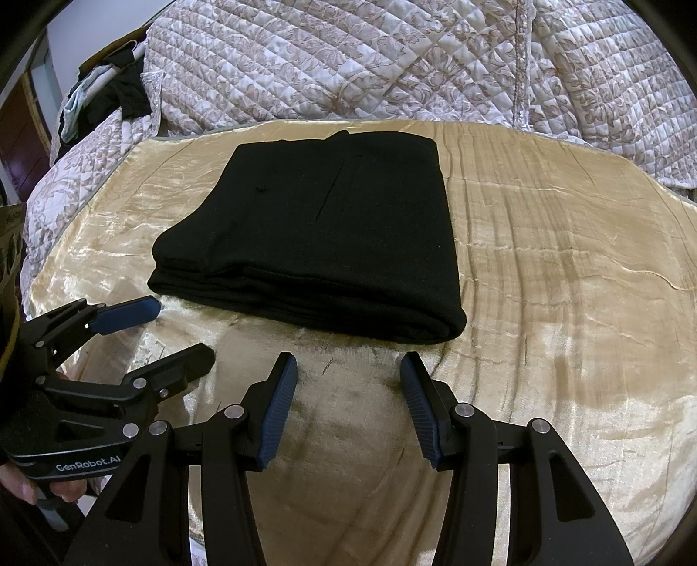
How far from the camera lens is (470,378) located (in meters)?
0.111

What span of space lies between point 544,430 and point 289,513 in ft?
0.339

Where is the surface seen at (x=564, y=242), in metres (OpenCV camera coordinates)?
(0.156, -0.036, 0.143)

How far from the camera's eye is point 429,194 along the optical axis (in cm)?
15.6

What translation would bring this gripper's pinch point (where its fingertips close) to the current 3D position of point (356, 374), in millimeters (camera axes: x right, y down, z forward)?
(3, 1, -10)

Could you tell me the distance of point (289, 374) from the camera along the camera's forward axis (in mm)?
107

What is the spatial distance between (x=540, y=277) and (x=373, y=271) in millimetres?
109

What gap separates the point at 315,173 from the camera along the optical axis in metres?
0.192

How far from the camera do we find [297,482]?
0.303 feet

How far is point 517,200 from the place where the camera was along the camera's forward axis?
0.181 meters

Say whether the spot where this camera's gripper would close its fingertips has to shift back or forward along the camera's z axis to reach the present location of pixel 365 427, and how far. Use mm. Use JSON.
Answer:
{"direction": "back", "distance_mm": 25}

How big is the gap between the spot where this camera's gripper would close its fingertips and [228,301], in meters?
0.080

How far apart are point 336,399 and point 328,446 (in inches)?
0.87

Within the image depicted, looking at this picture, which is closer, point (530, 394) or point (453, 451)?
point (453, 451)

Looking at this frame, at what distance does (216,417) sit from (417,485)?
0.270 feet

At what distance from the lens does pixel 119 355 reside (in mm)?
142

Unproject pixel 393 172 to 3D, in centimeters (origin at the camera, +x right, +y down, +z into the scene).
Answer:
(3.4, -8.7, 17.9)

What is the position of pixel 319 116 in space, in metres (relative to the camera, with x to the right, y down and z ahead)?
(-0.048, -0.307, 0.392)

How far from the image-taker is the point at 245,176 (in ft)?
0.666

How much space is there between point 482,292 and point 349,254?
0.260ft

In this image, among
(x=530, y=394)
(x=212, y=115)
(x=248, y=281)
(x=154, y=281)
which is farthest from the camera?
(x=212, y=115)

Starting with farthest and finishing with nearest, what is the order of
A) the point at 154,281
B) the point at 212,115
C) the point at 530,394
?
the point at 212,115, the point at 154,281, the point at 530,394

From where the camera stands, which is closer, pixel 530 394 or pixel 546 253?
pixel 530 394

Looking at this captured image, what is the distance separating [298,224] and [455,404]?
0.407 ft

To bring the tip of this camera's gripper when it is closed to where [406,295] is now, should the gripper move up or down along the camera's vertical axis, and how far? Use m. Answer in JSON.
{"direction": "up", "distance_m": 0.035}

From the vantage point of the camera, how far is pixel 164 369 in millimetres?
102
